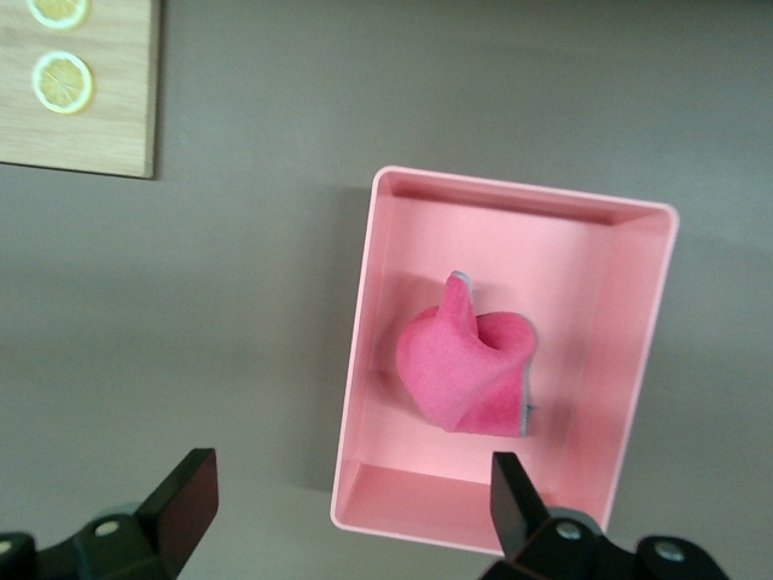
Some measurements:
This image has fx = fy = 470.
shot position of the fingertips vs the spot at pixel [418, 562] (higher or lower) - Higher.
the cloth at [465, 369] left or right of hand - Right.
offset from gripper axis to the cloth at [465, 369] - Right 8.3 cm; down 4.1 cm.
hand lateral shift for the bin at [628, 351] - Right 22.4 cm.
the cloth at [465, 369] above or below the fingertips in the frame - Above.
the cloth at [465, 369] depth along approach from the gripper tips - 26.0 cm.
